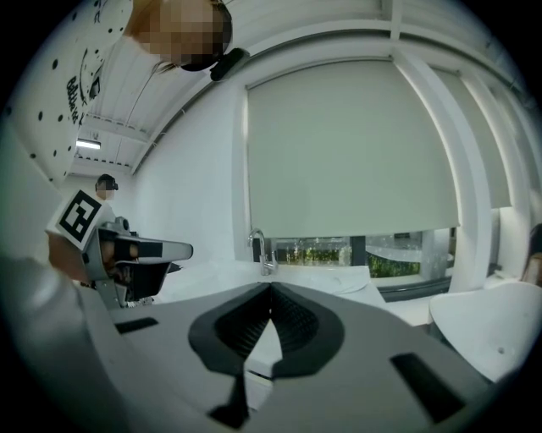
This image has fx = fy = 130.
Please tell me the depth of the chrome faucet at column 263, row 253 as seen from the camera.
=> Its depth is about 0.651 m.
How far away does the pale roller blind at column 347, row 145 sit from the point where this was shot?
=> Depth: 0.668 m.
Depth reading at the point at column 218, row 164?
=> Around 0.880 m.
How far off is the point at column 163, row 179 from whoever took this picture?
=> Its depth is about 1.319 m.
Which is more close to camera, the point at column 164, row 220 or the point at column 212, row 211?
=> I'd say the point at column 212, row 211.
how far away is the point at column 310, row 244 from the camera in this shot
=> The depth is 1.018 m.
